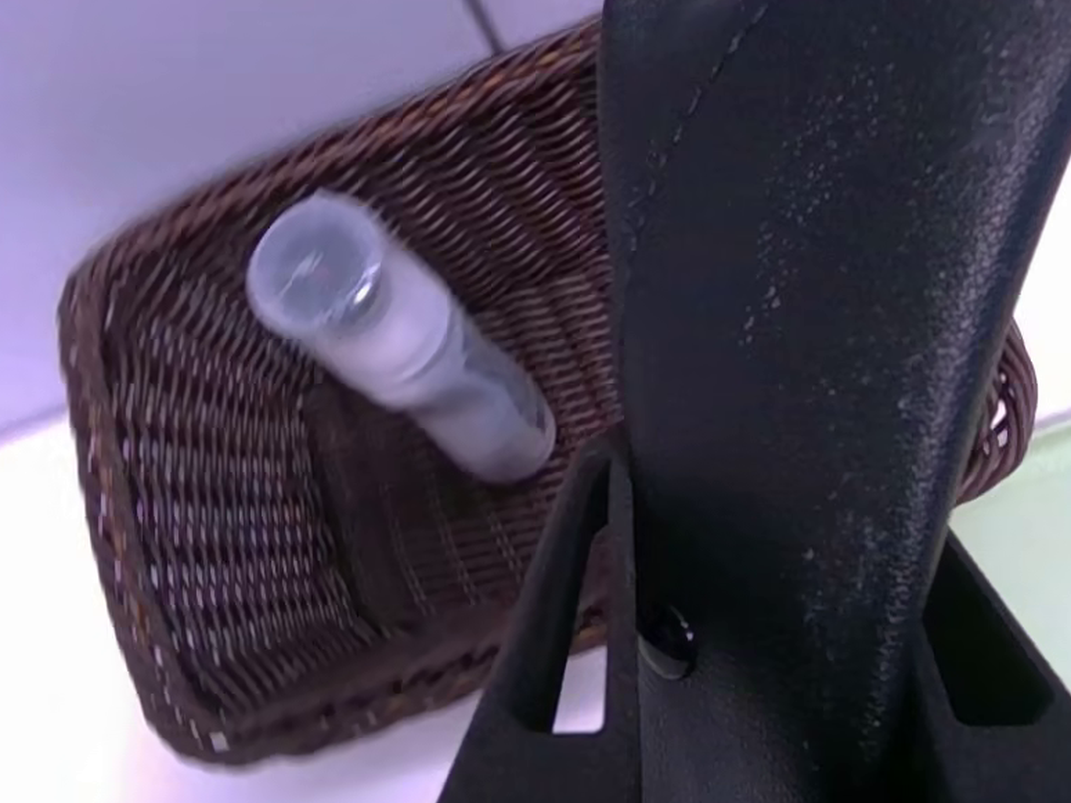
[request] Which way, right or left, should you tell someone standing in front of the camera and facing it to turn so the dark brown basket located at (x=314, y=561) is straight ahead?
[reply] right
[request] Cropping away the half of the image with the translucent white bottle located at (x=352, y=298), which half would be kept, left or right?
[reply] right
